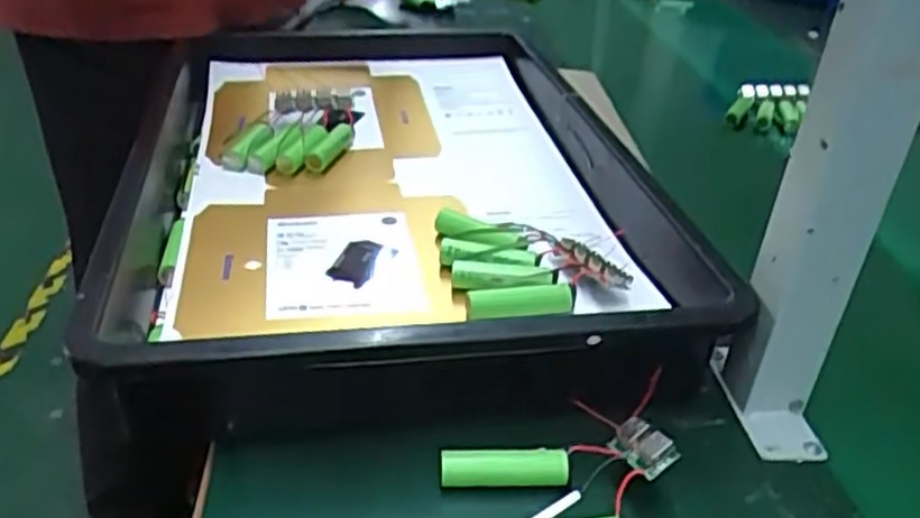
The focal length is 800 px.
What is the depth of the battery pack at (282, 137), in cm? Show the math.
Edges: (225, 140), (354, 139)
Actual size ≈ 11.4 cm
Apparent size = sqrt((354 - 225)^2 + (140 - 139)^2) = 129 px
Depth = focal length * actual size / apparent size = 800 * 11.4 / 129 = 70.7 cm
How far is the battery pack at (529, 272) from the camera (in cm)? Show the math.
Edges: (439, 248), (631, 287)
Actual size ≈ 12.9 cm
Apparent size = sqrt((631 - 439)^2 + (287 - 248)^2) = 196 px
Depth = focal length * actual size / apparent size = 800 * 12.9 / 196 = 52.7 cm
